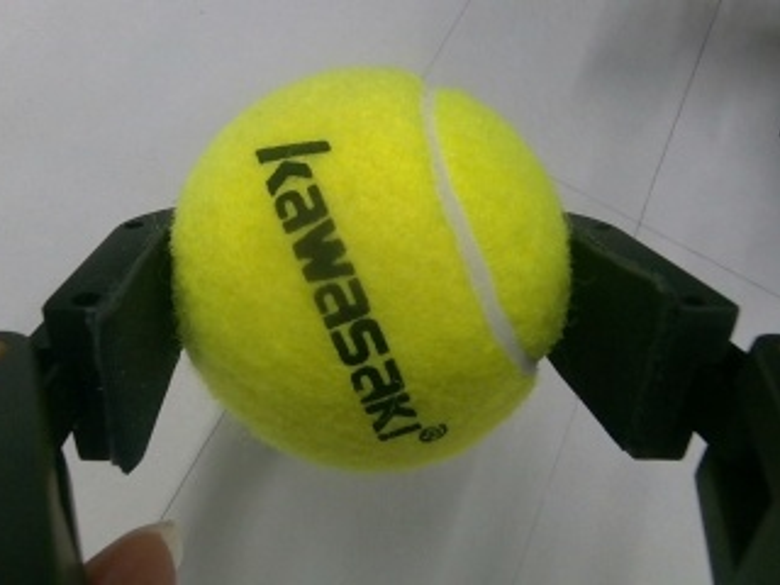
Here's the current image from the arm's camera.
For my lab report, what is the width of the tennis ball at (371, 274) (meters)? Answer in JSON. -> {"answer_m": 0.066}
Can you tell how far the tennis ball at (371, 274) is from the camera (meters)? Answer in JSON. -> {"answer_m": 0.076}
